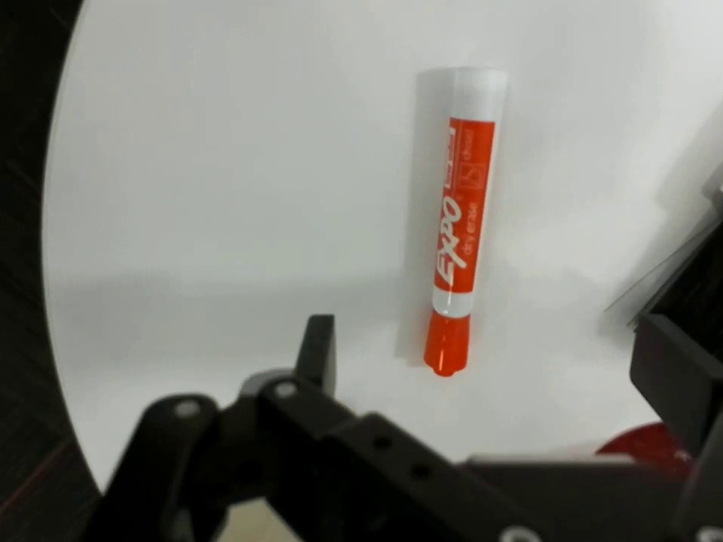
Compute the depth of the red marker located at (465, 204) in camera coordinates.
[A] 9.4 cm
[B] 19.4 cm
[B]
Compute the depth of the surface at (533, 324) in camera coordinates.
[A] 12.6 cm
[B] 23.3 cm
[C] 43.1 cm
[B]
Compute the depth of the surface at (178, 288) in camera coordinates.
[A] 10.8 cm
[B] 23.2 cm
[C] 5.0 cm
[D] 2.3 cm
[B]
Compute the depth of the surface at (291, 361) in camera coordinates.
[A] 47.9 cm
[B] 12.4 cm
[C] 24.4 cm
[C]
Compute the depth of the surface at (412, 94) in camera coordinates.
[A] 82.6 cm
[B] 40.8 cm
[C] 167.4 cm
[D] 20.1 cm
[D]
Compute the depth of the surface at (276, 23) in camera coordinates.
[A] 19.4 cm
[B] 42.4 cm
[A]
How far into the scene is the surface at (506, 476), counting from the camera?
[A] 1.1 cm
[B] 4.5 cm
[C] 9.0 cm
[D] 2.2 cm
[C]
